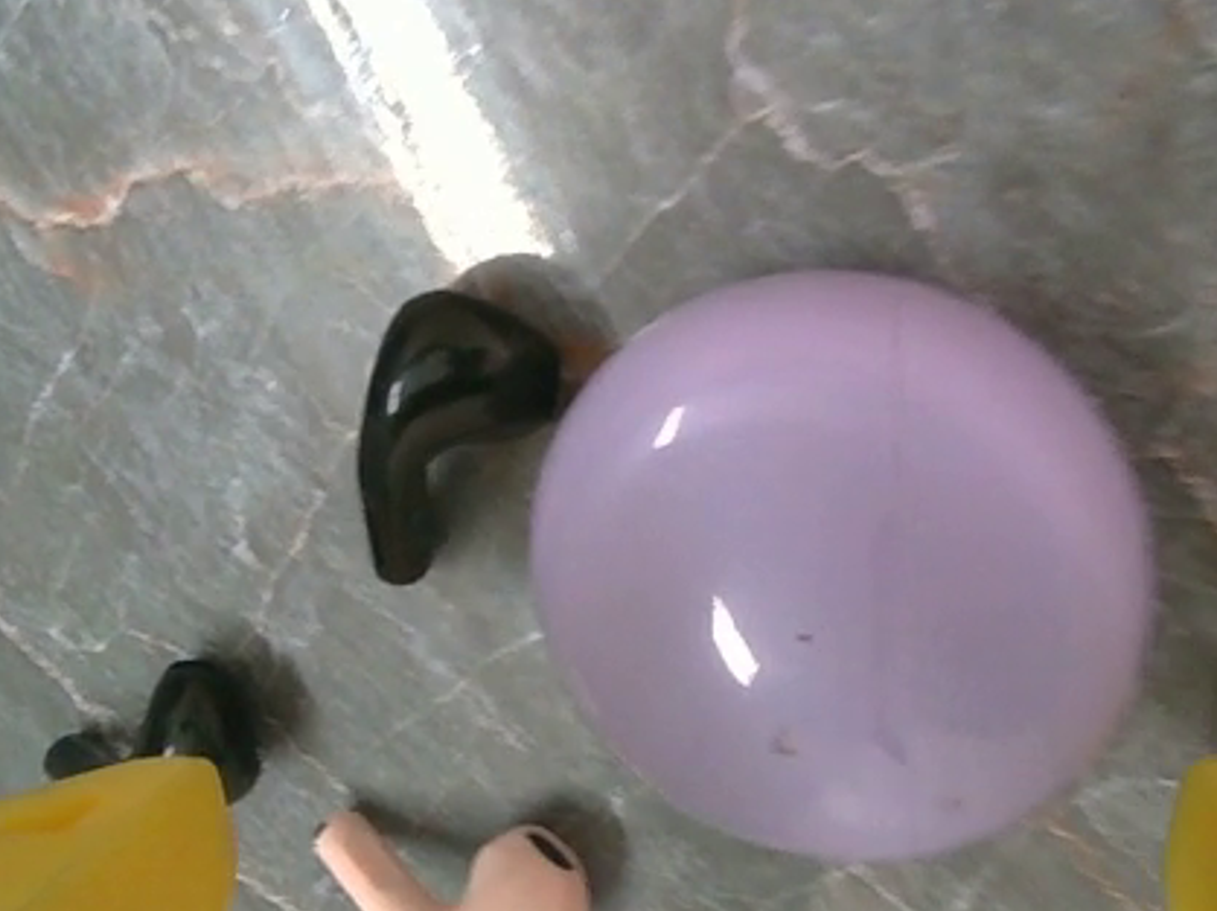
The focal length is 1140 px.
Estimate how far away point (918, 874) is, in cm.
11.4
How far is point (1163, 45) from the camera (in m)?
0.085
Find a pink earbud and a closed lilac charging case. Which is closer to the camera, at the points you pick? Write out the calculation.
Pink earbud: pixel (478, 903), depth ≈ 11.8 cm
Closed lilac charging case: pixel (842, 560), depth ≈ 8.5 cm
Depths: 8.5 < 11.8
Closer to the camera: closed lilac charging case
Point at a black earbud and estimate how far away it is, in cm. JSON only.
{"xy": [435, 429], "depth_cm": 9.9}
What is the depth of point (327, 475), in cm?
11.6
